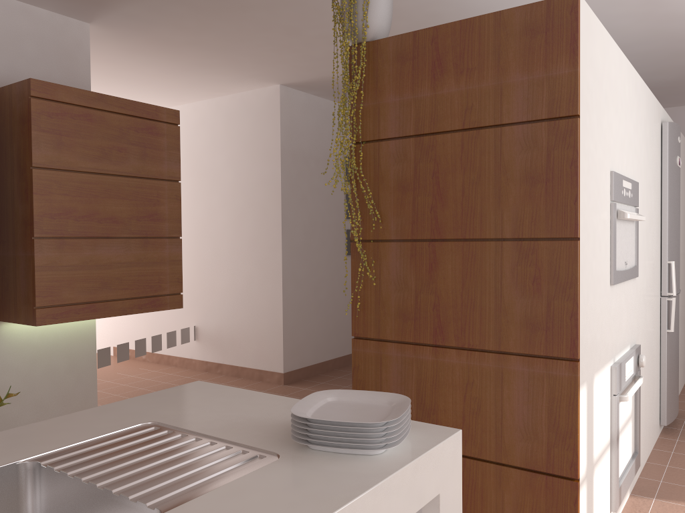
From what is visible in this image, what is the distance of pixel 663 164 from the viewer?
356cm

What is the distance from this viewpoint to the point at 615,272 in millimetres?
2394

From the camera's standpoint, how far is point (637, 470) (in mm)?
2808

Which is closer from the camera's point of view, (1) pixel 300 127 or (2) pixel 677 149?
(2) pixel 677 149

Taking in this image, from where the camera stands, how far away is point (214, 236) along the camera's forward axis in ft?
17.7

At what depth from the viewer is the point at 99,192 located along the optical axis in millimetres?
3151

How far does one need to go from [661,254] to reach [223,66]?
3234 millimetres

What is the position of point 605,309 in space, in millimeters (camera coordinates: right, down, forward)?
(1012, 205, 2286)

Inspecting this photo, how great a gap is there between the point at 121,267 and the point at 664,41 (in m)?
3.71

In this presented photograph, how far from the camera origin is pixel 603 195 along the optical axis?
2241 millimetres

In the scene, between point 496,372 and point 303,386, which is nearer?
point 496,372

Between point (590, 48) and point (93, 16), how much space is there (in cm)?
272

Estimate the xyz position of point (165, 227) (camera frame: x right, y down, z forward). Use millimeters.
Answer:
(-1045, -172, 3503)

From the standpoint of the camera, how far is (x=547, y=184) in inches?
78.3

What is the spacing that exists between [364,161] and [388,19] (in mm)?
580

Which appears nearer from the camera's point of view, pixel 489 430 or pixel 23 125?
pixel 489 430

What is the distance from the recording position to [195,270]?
554 cm

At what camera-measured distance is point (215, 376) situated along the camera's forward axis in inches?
208

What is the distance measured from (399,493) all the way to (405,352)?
129 centimetres

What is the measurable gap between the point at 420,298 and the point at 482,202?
0.44 m

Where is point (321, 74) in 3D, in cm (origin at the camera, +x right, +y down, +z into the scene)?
(-16, -142, 461)

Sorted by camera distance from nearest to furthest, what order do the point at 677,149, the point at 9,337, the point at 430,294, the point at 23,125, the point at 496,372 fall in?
1. the point at 496,372
2. the point at 430,294
3. the point at 23,125
4. the point at 9,337
5. the point at 677,149

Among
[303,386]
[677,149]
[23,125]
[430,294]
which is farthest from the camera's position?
[303,386]
